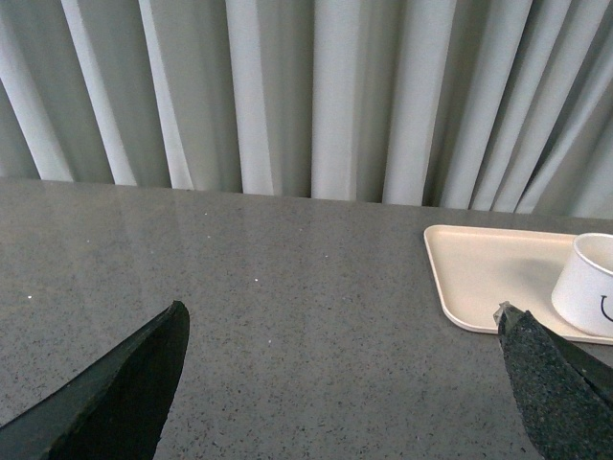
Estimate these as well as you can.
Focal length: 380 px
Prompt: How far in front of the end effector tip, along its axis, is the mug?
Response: Around 235 millimetres to go.

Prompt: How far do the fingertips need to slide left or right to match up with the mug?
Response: Looks like 282 millimetres to the right.

